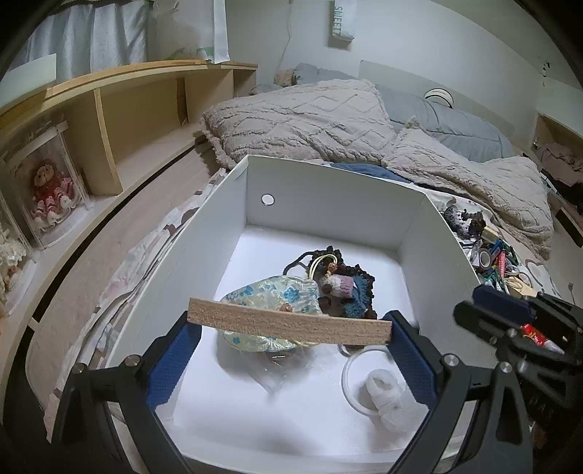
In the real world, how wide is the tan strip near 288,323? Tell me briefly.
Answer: Best guess: 12 mm.
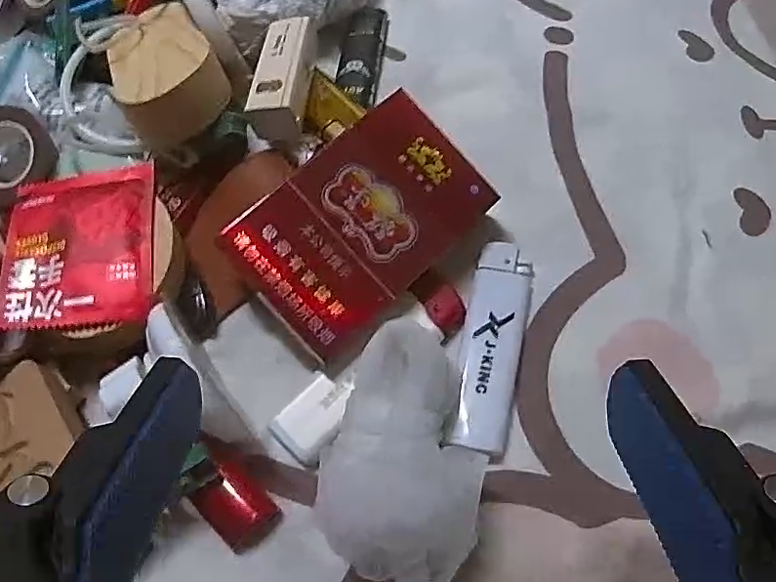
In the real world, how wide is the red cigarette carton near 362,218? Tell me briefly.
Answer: Best guess: 52 mm.
